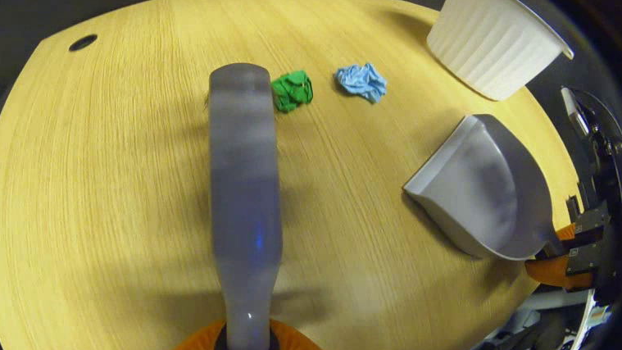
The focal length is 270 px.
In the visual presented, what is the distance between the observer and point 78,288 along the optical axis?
0.114m

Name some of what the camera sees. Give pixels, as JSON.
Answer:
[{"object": "broom", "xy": [243, 177]}, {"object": "desk", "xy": [92, 177]}]

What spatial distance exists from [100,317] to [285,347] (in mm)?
141

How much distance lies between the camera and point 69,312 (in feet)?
0.333

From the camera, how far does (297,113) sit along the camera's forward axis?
238mm

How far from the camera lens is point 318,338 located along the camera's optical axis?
156 mm

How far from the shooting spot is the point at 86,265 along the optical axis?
12.4 centimetres

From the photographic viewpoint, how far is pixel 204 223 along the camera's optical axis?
0.545ft

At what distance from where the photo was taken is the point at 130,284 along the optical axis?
0.131 metres

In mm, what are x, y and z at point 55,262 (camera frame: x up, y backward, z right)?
(-72, -114, -192)

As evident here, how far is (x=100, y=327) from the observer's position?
108 mm

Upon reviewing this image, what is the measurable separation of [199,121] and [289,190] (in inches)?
3.99

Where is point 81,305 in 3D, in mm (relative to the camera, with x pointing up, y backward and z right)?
(-106, -109, -162)
